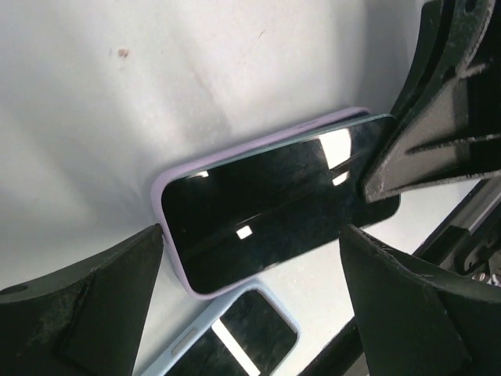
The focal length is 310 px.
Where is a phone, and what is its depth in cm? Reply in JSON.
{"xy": [237, 215], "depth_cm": 16.2}
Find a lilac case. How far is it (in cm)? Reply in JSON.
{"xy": [202, 164], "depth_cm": 15.5}
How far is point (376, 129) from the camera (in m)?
0.182
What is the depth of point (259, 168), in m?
0.162
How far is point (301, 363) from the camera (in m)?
0.231
